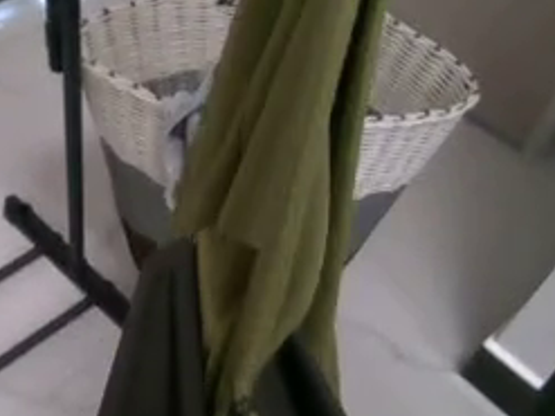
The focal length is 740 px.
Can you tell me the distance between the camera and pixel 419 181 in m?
1.54

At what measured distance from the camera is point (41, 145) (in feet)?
4.67

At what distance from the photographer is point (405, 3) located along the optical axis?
1666mm

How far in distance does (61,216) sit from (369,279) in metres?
0.57

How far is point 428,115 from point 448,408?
511 mm

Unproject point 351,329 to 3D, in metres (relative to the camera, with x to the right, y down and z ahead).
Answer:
(0.122, 0.208, 1.270)

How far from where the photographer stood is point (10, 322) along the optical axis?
114.1 cm

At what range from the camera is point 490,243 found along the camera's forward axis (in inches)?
57.96

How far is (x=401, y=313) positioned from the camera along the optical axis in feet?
4.33

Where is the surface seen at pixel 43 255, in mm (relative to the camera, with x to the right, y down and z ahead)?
(-411, 81, 1239)

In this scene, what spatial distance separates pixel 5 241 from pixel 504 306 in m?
0.90

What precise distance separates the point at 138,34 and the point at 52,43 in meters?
0.20

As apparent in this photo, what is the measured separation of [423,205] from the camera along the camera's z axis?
149.8 cm

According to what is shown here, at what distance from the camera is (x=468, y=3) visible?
1.59 m

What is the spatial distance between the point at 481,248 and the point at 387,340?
0.30 metres

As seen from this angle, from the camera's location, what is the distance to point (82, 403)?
3.521 ft

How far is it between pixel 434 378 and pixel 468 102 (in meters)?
0.48

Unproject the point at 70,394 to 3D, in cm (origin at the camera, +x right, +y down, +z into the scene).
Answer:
(-31.9, 29.0, 108.0)
